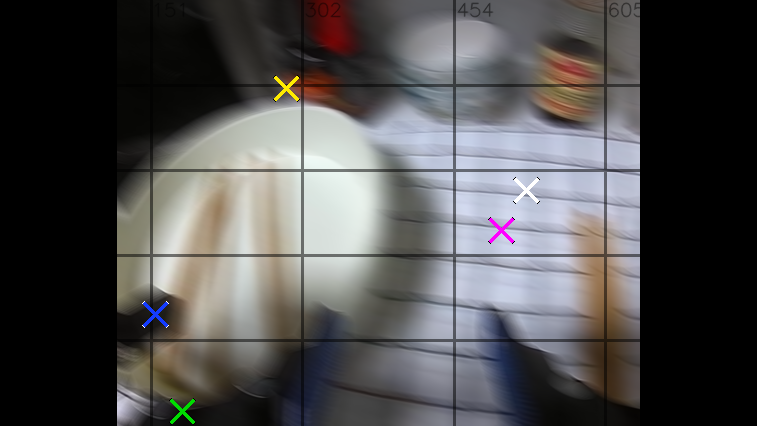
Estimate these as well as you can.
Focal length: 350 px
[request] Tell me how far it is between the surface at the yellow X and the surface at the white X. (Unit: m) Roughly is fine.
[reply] 0.37 meters
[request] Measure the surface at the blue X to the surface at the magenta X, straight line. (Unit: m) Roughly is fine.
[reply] 0.26 meters
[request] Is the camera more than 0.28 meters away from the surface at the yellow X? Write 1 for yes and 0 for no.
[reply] 1
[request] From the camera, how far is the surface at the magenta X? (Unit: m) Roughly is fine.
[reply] 0.29 meters
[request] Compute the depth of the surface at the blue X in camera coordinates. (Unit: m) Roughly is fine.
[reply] 0.12 meters
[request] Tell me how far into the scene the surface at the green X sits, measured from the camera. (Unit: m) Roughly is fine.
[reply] 0.07 meters
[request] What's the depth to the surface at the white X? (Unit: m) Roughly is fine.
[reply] 0.31 meters
